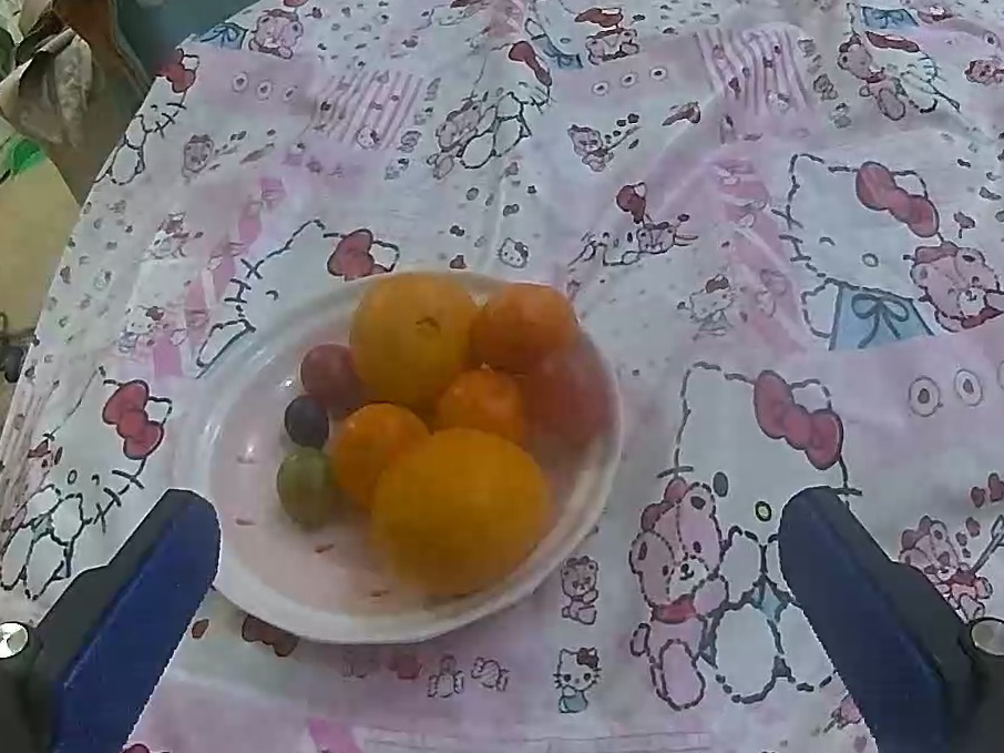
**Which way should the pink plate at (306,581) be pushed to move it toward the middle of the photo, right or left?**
right

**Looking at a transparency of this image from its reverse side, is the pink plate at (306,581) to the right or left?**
right

